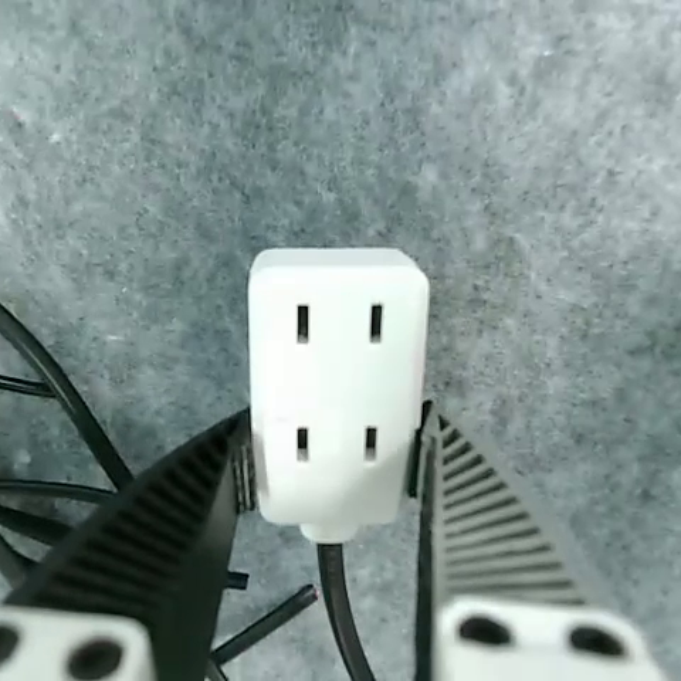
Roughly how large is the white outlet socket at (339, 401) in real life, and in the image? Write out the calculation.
Physical size ≈ 5.9 cm
Edge pixels: (339, 248), (339, 542)
Size in the image = 542 - 248 = 294 px
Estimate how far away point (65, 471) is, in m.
0.180
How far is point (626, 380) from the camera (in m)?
0.159
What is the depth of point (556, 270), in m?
0.150
